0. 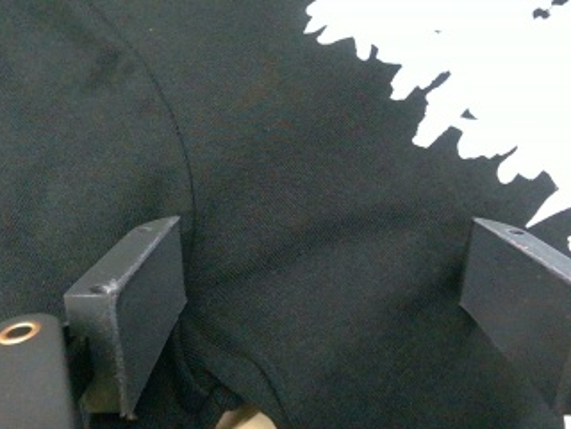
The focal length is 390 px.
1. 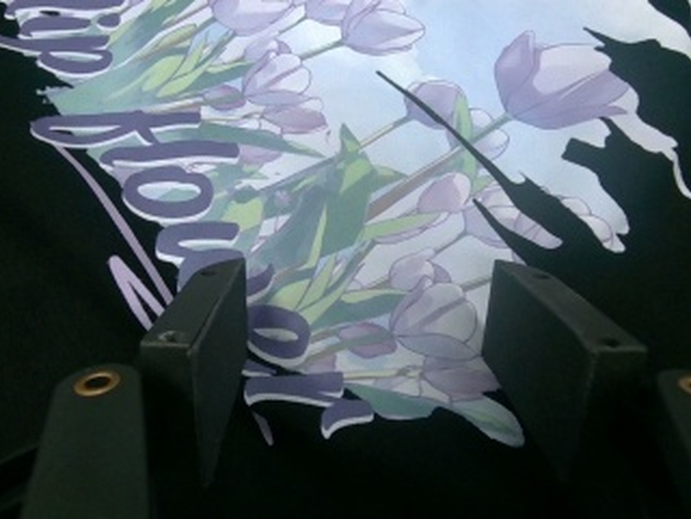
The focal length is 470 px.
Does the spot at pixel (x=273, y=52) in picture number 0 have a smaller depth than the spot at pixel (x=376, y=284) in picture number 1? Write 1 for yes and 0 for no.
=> 0
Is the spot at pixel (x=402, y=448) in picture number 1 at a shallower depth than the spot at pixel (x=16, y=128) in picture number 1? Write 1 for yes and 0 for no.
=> 1
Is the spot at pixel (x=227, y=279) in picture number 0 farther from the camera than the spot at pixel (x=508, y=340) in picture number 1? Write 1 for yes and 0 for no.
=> 1
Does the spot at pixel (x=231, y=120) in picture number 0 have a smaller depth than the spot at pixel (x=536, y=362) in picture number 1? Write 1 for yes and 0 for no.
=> 0
